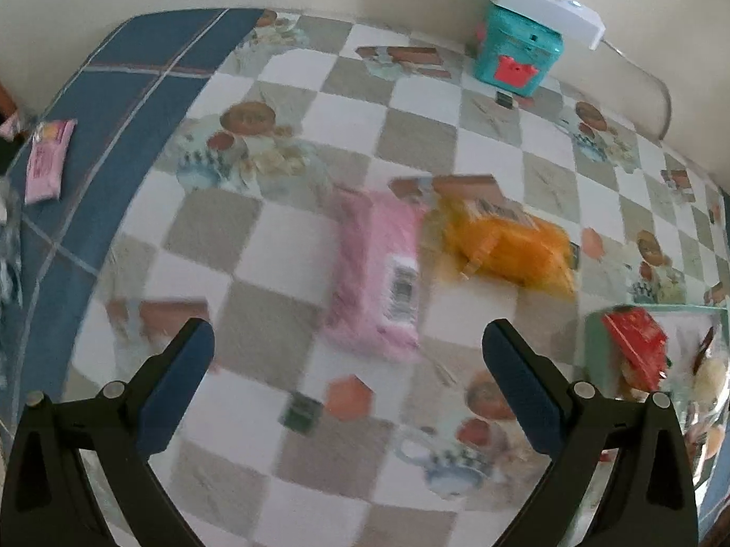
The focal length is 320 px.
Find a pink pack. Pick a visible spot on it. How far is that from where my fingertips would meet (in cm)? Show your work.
Where the fingertips would meet: at (346, 314), depth ~ 13.1 cm
Pink pack: at (372, 315), depth ~ 17.3 cm
Ahead = object depth - fingertip depth = 17.3 - 13.1 = 4.2 cm
Right of the fingertips ~ 1.4 cm
Down from the fingertips ~ 1.2 cm
Distance = sqrt(ahead**2 + right**2 + down**2) = sqrt(4.2**2 + 1.4**2 + 1.2**2) = 4.6 cm
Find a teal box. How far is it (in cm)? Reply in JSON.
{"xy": [521, 50], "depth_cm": 23.9}
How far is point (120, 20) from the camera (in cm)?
36.8
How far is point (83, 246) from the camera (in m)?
0.21
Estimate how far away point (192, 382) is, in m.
0.09
